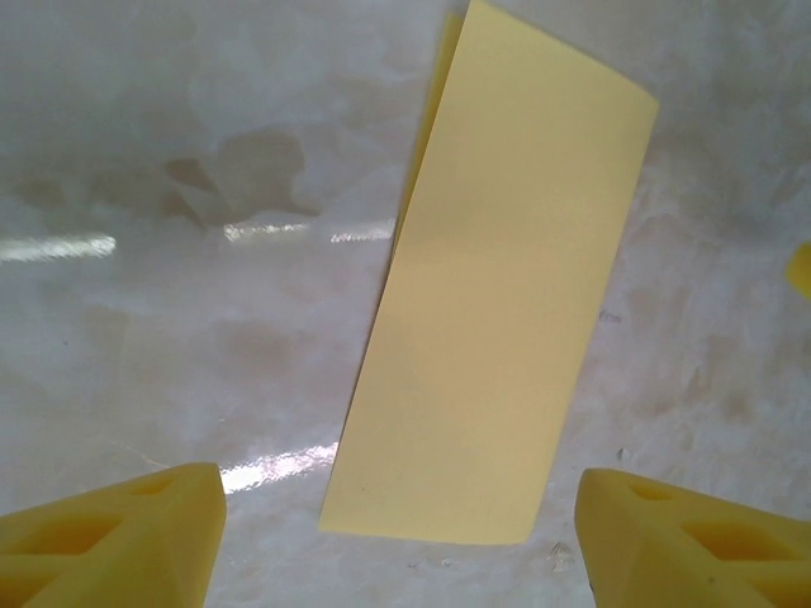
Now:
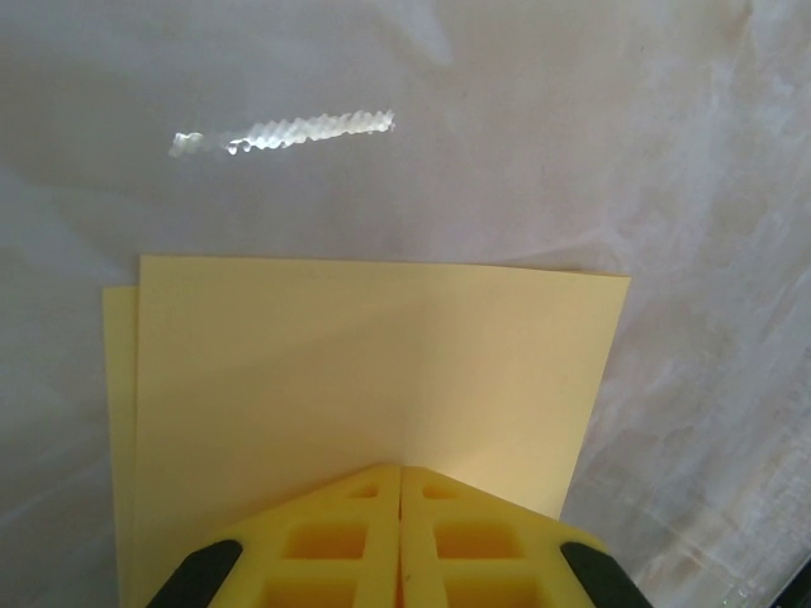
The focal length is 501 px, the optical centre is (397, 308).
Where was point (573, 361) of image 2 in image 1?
[628, 139]
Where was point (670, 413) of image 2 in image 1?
[701, 224]
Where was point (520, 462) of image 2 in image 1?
[599, 193]
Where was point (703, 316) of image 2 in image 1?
[717, 157]
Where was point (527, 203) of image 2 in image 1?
[601, 33]
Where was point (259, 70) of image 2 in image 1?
out of view
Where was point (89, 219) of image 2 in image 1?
out of view
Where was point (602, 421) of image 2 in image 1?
[650, 195]
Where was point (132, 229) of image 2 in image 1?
out of view
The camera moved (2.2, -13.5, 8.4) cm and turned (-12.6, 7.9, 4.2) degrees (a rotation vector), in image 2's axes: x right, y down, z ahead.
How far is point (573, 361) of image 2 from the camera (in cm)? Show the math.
Same point in image 1: (628, 139)
Lens distortion: small
Without the rotation = (628, 139) rotated by (12.6, -7.9, -4.2) degrees = (551, 2)
Disparity in y = 2 - 361 = -359 px
Pixels from centre = 2 - 308 = -306 px
Depth = (focal length · move down - pixels from centre · move ahead) / disparity = (501 · (-13.5) - (-306) · 8.4) / (-359) = (-6763.5 - (-2570.4)) / (-359) = -4193.1 / (-359) = 11.7 cm
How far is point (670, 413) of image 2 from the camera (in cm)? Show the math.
Same point in image 1: (701, 224)
Lens distortion: small
Without the rotation = (701, 224) rotated by (12.6, -7.9, -4.2) degrees = (619, 95)
Disparity in y = 95 - 413 = -318 px
Pixels from centre = 95 - 308 = -213 px
Depth = (focal length · move down - pixels from centre · move ahead) / disparity = (501 · (-13.5) - (-213) · 8.4) / (-318) = (-6763.5 - (-1789.2)) / (-318) = -4974.3 / (-318) = 15.6 cm
